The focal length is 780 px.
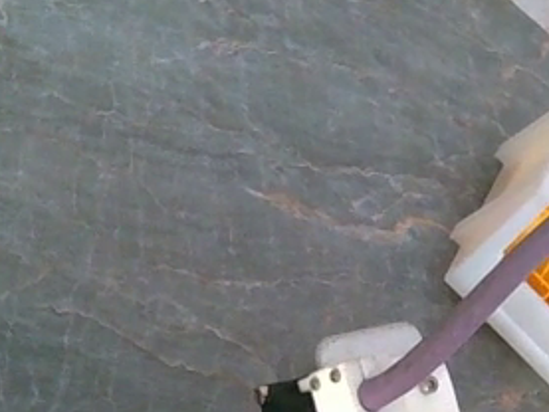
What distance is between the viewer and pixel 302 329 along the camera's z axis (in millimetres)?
364

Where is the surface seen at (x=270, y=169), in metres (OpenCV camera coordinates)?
(-0.001, -0.018, 0.401)

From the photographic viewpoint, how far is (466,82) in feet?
1.758

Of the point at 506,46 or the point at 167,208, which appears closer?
the point at 167,208

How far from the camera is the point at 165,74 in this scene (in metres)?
0.393

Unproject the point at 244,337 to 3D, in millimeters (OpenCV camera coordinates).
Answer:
(-13, 59, 344)

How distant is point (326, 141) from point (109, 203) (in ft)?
0.451

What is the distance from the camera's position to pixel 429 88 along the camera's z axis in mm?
508

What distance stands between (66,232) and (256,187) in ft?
0.333

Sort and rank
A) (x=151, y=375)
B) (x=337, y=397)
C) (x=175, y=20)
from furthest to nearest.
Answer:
(x=175, y=20) > (x=151, y=375) > (x=337, y=397)

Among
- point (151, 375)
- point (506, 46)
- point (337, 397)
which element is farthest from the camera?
point (506, 46)

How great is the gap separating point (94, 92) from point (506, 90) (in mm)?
314

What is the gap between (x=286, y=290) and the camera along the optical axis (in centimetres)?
37.0

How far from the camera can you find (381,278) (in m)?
0.406

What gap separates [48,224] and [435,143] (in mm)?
254

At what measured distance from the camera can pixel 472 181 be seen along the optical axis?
488mm

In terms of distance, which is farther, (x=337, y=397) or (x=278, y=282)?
(x=278, y=282)

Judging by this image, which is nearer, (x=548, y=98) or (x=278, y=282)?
(x=278, y=282)

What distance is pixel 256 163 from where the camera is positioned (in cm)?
39.7

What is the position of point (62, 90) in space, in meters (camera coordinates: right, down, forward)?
(-0.091, -0.049, 0.357)

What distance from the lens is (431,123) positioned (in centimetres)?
49.3

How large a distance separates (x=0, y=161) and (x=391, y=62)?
10.32 inches

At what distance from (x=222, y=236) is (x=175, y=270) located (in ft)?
0.107
